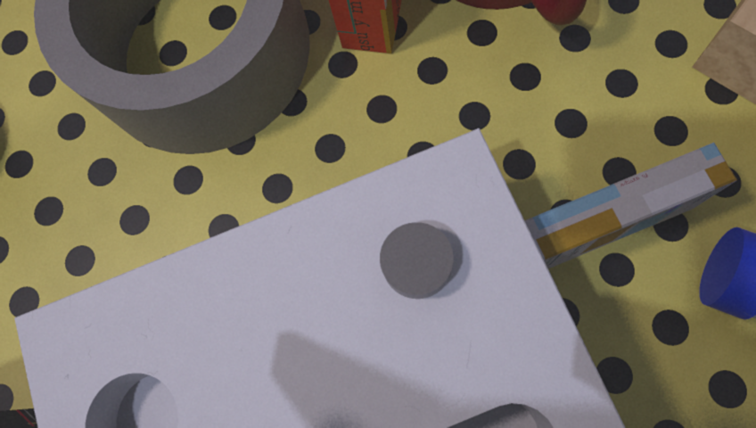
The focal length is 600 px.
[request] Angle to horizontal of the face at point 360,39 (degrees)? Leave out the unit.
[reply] 90
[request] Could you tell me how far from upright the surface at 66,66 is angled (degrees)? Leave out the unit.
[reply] 90
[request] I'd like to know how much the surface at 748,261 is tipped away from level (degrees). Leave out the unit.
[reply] 1
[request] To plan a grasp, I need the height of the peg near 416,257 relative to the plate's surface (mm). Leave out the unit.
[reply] 10
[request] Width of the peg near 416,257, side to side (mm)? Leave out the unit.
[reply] 22
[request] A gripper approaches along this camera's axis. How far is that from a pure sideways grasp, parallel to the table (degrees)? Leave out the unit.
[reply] 74
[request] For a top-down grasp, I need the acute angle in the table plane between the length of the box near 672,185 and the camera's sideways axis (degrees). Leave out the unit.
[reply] 22
